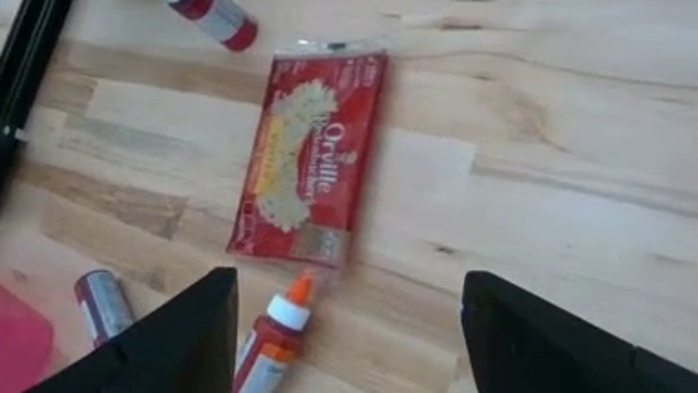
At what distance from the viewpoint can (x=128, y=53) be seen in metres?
0.59

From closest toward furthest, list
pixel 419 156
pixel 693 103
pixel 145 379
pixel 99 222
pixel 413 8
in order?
pixel 145 379, pixel 693 103, pixel 419 156, pixel 413 8, pixel 99 222

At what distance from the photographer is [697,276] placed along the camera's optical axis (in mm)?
322

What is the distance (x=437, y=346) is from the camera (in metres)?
0.37

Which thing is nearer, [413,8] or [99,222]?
[413,8]

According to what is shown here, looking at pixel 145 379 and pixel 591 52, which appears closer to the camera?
pixel 145 379

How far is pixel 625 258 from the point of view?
339 millimetres

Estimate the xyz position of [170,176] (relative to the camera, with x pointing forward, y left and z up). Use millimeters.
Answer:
(520, 160, 18)

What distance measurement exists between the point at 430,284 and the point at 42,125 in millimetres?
488

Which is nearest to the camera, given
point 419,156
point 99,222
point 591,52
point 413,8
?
point 591,52

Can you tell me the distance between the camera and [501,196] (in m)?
0.38

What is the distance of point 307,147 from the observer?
1.437 feet

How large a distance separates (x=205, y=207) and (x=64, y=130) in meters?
0.24

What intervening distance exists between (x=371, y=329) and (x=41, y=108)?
1.581ft

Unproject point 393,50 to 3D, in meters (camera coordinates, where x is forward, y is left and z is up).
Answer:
(0.445, -0.032, 0.109)

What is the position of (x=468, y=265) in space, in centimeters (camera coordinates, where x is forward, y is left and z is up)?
(37.8, -7.4, -4.3)

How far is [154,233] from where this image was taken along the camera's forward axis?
20.18 inches

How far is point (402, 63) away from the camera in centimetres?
43.8

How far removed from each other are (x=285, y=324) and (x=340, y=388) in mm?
55

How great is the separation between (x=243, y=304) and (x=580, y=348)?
1.288ft

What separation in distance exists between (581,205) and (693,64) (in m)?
0.10

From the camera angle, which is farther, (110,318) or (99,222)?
(99,222)

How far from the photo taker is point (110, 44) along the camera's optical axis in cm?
61.6
